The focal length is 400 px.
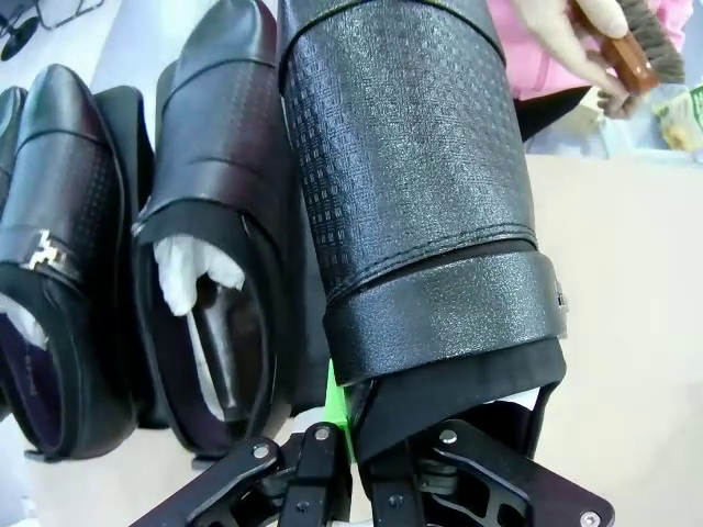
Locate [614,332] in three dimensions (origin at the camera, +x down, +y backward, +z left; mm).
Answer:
(58, -311, -243)

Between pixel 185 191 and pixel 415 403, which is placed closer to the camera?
pixel 415 403

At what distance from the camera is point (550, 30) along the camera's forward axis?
20.5cm

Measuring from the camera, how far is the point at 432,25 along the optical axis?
0.09 m

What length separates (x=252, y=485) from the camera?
8.8 centimetres

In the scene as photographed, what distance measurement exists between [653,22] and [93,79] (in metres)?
2.10

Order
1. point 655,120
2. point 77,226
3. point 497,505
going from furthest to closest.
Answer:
point 655,120
point 77,226
point 497,505

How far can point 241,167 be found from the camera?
0.17m

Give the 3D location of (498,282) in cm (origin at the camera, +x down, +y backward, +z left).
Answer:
(0.3, -8.6, -3.3)

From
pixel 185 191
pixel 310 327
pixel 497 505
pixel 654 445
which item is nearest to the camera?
pixel 497 505

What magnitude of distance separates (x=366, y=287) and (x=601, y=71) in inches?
10.03

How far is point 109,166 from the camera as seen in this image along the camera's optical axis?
220mm

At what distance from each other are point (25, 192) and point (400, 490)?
0.25 metres

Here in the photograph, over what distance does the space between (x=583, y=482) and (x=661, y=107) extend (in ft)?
5.58

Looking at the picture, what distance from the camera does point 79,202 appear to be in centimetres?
19.6

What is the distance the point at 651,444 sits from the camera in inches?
11.37

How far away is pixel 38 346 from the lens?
8.16 inches

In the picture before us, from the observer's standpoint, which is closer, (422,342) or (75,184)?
(422,342)

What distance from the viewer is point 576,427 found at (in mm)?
299

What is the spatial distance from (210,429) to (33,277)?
130 mm

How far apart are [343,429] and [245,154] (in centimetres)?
12.6

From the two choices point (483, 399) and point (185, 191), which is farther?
point (185, 191)

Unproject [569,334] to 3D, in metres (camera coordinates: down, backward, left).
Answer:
(0.057, -0.314, -0.192)
